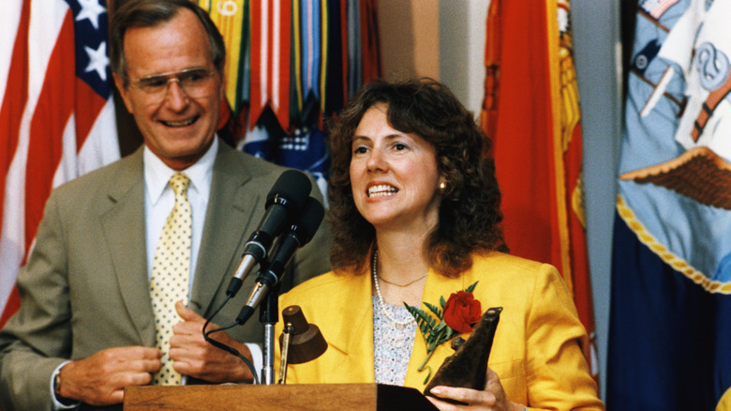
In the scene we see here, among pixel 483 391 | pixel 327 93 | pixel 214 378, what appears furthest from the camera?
pixel 327 93

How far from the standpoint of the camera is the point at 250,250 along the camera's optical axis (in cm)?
324

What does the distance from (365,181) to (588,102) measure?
2102 mm

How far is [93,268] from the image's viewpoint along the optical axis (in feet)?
18.3

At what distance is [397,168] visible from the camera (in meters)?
4.63

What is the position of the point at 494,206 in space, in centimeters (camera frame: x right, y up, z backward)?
(38, 0, -495)

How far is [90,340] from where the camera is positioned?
550 centimetres

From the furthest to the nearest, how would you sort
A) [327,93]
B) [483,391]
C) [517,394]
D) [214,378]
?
1. [327,93]
2. [214,378]
3. [517,394]
4. [483,391]

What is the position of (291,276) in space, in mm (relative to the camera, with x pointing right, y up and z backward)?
(-252, -243, -5707)

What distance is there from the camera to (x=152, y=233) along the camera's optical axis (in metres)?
5.75

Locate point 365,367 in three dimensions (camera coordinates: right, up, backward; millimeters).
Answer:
(-1, -429, -4414)

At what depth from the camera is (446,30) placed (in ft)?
24.3

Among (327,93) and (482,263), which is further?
(327,93)

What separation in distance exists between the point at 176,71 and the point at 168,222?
54cm

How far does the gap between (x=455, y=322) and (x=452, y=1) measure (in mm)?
3488

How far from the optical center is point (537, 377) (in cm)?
420

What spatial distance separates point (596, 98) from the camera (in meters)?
6.59

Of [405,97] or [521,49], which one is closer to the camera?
[405,97]

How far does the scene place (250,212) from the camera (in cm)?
575

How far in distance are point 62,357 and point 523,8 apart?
6.68 ft

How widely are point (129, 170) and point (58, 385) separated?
3.08 ft

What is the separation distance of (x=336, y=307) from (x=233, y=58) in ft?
6.04
